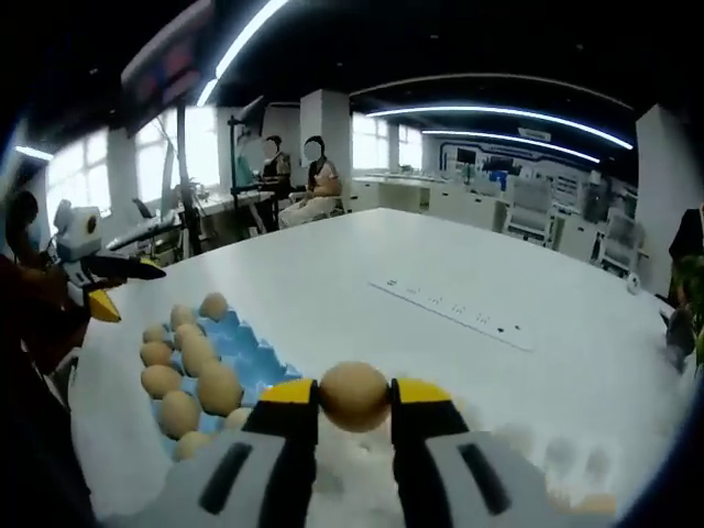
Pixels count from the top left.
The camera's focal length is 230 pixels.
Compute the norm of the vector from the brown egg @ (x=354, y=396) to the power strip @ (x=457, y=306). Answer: Somewhere around 0.281 metres.
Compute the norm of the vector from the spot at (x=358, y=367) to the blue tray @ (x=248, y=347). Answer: Somewhere around 0.168 metres.
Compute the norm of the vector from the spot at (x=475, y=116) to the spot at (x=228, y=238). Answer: Somewhere around 6.009 metres.
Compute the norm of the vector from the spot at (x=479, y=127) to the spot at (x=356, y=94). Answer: Somewhere around 3.453 metres.
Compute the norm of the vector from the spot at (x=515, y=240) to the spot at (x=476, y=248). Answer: Somewhere around 0.243 metres.
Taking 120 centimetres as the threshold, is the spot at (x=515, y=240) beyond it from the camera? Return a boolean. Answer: false
